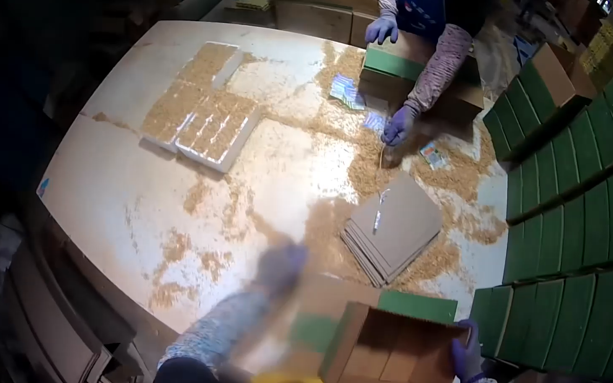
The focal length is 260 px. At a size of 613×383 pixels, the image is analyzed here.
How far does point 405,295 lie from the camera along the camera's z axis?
63.3cm

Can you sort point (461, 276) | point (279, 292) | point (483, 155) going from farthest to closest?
point (483, 155) > point (461, 276) > point (279, 292)

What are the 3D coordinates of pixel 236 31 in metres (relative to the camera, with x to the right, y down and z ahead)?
(-0.326, -0.746, 1.013)

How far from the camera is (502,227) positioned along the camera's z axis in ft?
2.261

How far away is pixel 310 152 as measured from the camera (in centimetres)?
78.5

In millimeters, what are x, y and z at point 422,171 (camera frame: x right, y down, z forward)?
(368, -57, 758)

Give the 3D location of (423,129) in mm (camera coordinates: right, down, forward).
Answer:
(400, -202, 798)

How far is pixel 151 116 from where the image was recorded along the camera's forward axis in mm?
762

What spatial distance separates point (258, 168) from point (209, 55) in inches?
20.52

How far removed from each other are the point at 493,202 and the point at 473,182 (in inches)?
4.23

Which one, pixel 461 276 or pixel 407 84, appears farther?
pixel 407 84

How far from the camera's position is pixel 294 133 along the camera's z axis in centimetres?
80.8

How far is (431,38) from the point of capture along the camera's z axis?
779mm

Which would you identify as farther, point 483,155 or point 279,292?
point 483,155

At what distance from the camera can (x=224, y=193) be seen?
2.437 feet

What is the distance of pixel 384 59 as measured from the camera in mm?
738

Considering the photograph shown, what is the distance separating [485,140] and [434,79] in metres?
0.397

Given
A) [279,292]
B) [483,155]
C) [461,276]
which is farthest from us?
[483,155]

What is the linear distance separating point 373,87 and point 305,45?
0.369 metres

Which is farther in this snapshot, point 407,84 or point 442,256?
point 407,84

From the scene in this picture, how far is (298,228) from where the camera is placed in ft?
2.297

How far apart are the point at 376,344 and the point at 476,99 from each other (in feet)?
2.570

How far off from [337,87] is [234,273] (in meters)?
0.690
